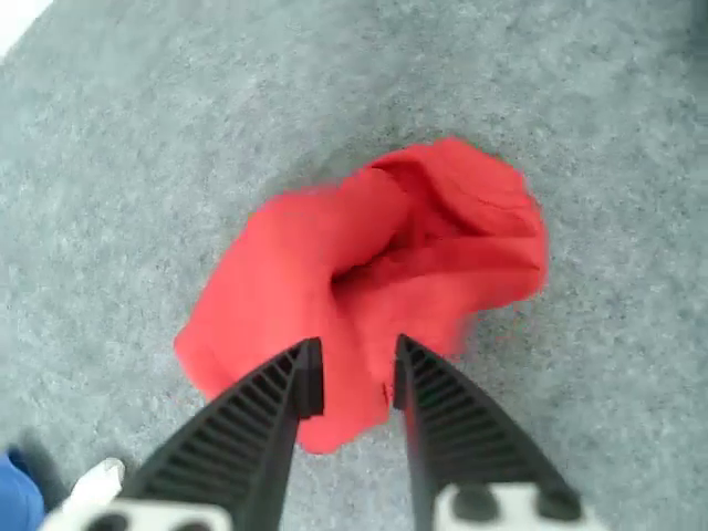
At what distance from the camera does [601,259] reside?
0.28 meters

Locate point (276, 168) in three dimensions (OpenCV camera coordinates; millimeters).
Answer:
(-48, -62, 317)

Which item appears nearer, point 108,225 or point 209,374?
point 209,374

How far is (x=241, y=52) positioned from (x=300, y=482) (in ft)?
0.90

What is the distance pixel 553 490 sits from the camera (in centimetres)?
7.7

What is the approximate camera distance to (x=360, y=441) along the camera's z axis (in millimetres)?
294

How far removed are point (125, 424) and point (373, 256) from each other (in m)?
0.20

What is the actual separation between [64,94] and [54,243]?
0.348 feet

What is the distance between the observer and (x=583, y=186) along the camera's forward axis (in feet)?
0.92

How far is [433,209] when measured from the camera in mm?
281

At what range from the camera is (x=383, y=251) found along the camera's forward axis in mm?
267

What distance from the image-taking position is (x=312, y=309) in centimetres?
23.3

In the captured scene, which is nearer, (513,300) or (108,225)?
(513,300)

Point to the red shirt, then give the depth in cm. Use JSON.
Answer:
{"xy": [376, 260], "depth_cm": 26.3}

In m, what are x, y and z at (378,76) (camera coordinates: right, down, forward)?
(0.017, -0.117, 0.309)

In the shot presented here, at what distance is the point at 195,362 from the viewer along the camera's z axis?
283 mm

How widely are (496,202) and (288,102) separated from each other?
14.7cm

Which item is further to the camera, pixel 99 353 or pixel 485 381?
pixel 99 353
